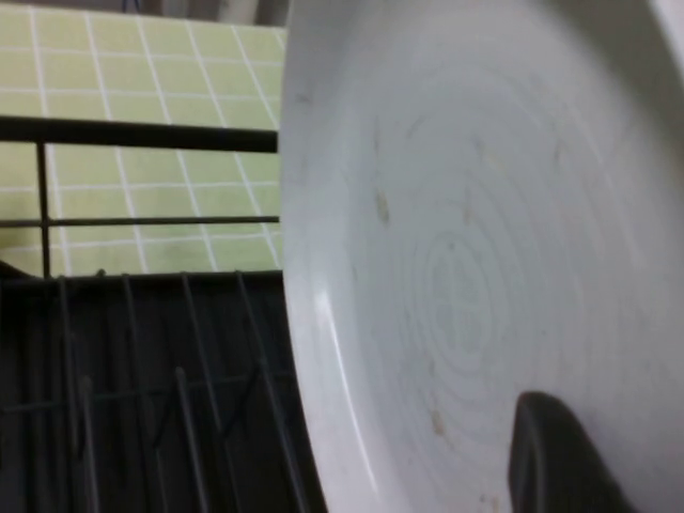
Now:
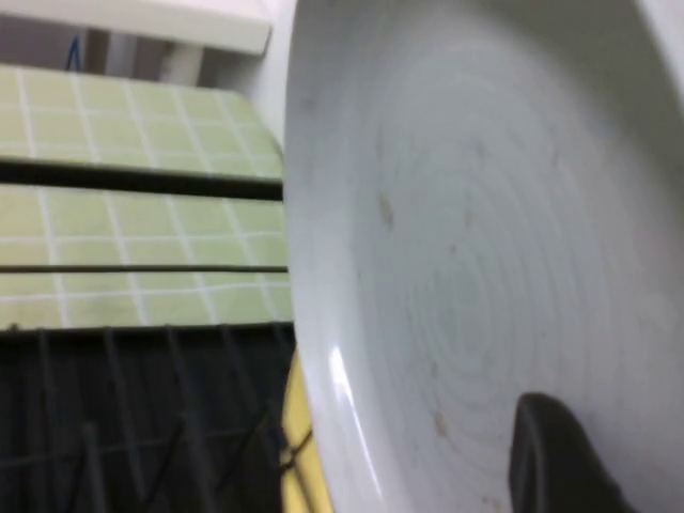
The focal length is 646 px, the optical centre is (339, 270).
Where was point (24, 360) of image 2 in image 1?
[111, 302]
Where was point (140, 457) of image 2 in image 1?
[217, 391]
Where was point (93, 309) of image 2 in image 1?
[168, 253]
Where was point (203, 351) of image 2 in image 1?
[269, 294]
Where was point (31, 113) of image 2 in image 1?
[101, 59]
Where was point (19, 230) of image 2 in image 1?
[98, 177]
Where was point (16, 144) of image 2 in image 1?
[89, 92]
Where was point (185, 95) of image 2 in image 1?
[244, 34]
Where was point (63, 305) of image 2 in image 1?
[141, 248]
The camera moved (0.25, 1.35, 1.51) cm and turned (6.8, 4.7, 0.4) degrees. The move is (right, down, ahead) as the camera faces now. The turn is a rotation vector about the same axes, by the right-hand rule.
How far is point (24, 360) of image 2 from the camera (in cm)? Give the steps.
Same point in image 1: (111, 302)
Lens distortion: small
Corrected for the turn = (111, 302) rotated by (-6.8, -4.7, -0.4) degrees = (46, 384)
Shift in y = 384 − 360 = 24 px
Pixels from centre = 384 − 270 = 114 px
Depth = (focal length × move down − pixels from centre × move ahead) ÷ shift = (646 × 1.35 − 114 × 1.51) ÷ 24 = (872.1 − 172.14) ÷ 24 = 699.96 ÷ 24 = 29.2 cm
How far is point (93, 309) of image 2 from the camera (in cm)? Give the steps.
Same point in image 1: (168, 253)
Lens distortion: small
Corrected for the turn = (168, 253) rotated by (-6.8, -4.7, -0.4) degrees = (109, 332)
Shift in y = 332 − 309 = 23 px
Pixels from centre = 332 − 270 = 62 px
Depth = (focal length × move down − pixels from centre × move ahead) ÷ shift = (646 × 1.35 − 62 × 1.51) ÷ 23 = (872.1 − 93.62) ÷ 23 = 778.48 ÷ 23 = 33.8 cm
